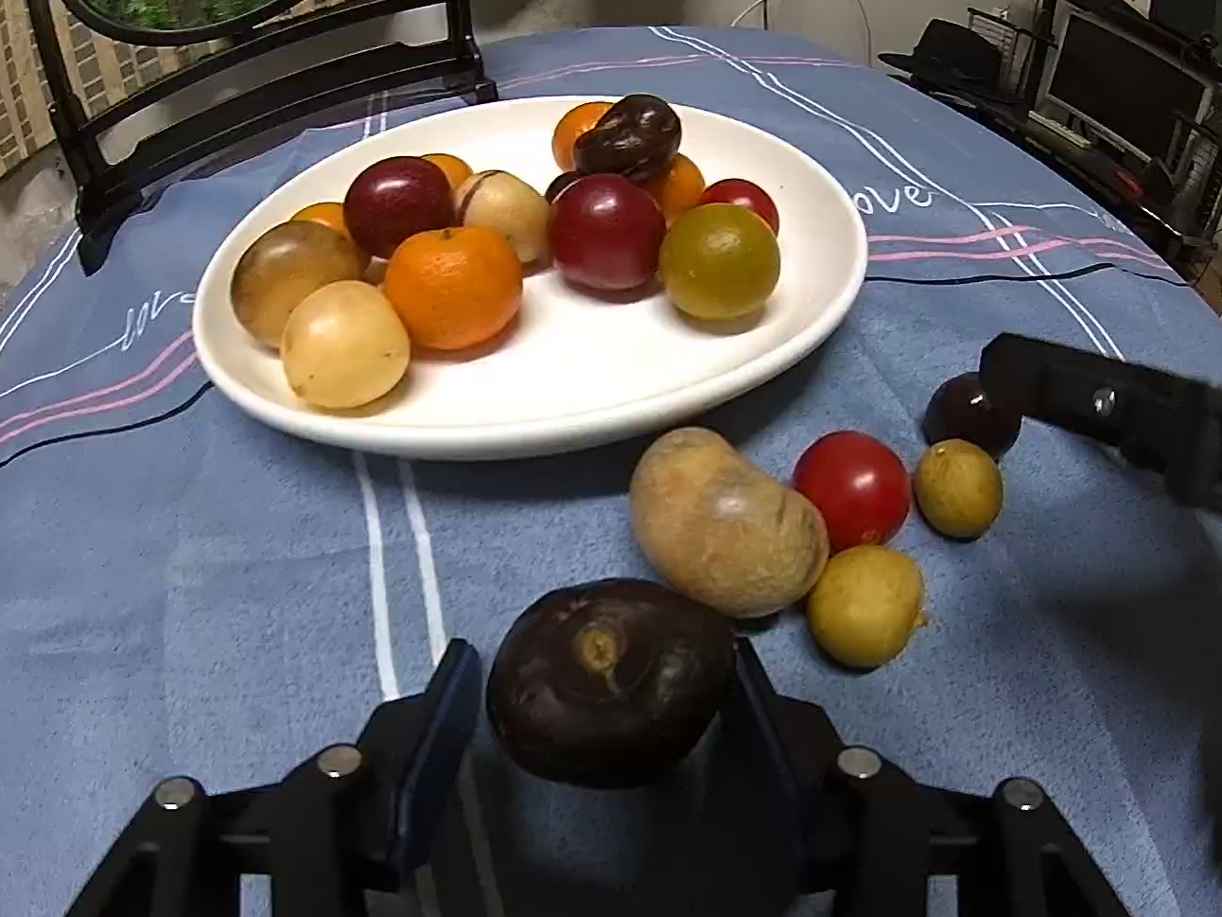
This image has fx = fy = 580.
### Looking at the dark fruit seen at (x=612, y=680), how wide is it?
4.2 centimeters.

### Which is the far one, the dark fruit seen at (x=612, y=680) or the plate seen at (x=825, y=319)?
The plate.

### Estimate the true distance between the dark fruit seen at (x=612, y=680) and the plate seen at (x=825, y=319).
10.7 centimeters.

